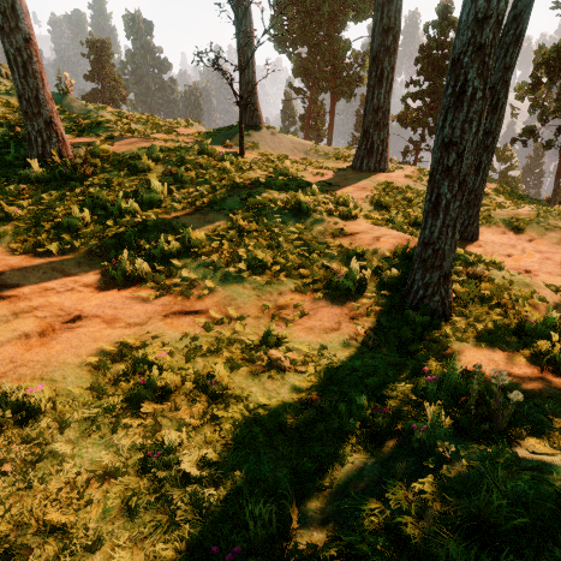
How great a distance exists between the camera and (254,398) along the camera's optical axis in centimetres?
453

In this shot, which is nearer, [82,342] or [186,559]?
[186,559]

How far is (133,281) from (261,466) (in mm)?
4806

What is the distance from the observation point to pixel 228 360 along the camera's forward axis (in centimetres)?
519

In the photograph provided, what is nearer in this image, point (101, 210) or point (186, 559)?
point (186, 559)

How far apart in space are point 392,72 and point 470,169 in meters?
11.5

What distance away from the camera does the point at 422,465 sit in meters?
3.04

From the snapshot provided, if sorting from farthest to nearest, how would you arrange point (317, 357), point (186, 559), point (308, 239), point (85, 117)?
point (85, 117)
point (308, 239)
point (317, 357)
point (186, 559)

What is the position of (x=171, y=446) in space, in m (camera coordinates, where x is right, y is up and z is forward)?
(-1.03, -1.60, 3.67)

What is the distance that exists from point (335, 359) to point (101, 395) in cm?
292

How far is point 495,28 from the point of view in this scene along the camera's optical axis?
482 centimetres

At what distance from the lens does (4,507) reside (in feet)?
10.8

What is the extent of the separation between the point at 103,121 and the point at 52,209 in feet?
25.5

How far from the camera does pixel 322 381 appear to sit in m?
4.73

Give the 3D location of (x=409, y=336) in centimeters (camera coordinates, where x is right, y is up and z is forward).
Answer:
(200, -88, 571)

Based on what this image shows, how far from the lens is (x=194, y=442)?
390 cm

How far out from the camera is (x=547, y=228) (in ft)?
38.0

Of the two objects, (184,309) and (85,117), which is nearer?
(184,309)

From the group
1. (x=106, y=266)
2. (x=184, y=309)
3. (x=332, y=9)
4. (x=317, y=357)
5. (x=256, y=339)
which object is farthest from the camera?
(x=332, y=9)

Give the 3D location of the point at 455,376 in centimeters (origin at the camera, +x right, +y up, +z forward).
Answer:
(190, -104, 389)

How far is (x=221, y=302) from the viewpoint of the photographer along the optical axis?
6.78 m

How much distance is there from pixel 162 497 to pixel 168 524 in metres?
0.31

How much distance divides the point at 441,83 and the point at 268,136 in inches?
1168
